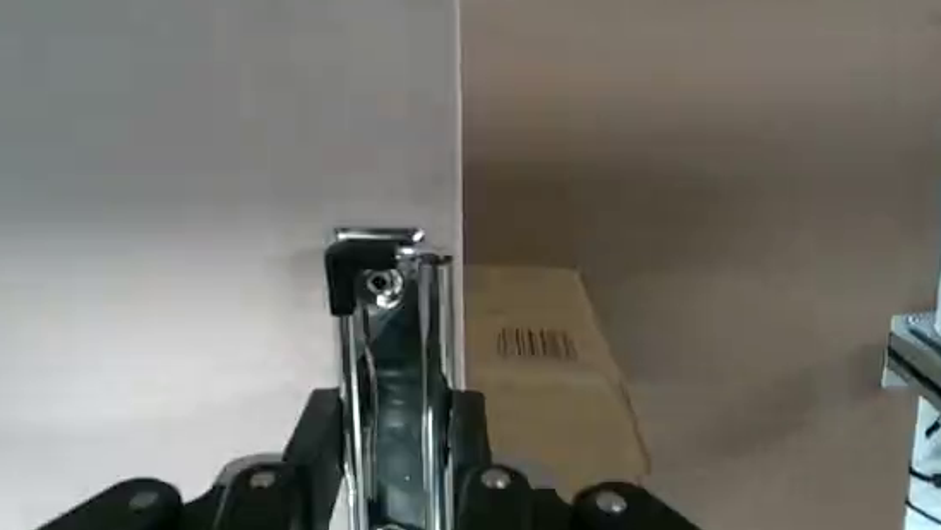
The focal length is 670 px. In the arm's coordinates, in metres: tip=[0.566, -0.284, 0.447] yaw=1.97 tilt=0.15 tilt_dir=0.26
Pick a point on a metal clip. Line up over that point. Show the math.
Metal clip: pixel (391, 295)
Where the gripper would land: (399, 425)
Offset right in the picture ≈ -0.001 m
Offset up in the picture ≈ 0.033 m
Picture right, in the arm's axes = (cos(yaw), sin(yaw)) = (cos(1.97), sin(1.97)) = (-0.389, 0.921)
Picture up, in the arm's axes = (-sin(yaw), cos(yaw)) = (-0.921, -0.389)
Move = offset right × picture right + offset up × picture up = -0.001 × (-0.389, 0.921) + 0.033 × (-0.921, -0.389) = (-0.030, -0.014) m
Target = tip + move = (0.566, -0.284) + (-0.030, -0.014) = (0.536, -0.298) m
Distance to move = √((-0.030)² + (-0.014)²) = 0.033 m
Already lined up (within 0.02 m)? 0.033 ≥ 0.02, so no
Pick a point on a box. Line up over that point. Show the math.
Box: pixel (563, 424)
Where the gripper would land: (399, 425)
Offset right in the picture ≈ 0.077 m
Offset up in the picture ≈ -0.147 m
Picture right, in the arm's axes = (cos(yaw), sin(yaw)) = (cos(1.97), sin(1.97)) = (-0.389, 0.921)
Picture up, in the arm's axes = (-sin(yaw), cos(yaw)) = (-0.921, -0.389)
Move = offset right × picture right + offset up × picture up = 0.077 × (-0.389, 0.921) + (-0.147) × (-0.921, -0.389) = (0.105, 0.128) m
Target = tip + move = (0.566, -0.284) + (0.105, 0.128) = (0.671, -0.156) m
Distance to move = √(0.105² + 0.128²) = 0.166 m
Already lined up (within 0.02 m)? 0.166 ≥ 0.02, so no
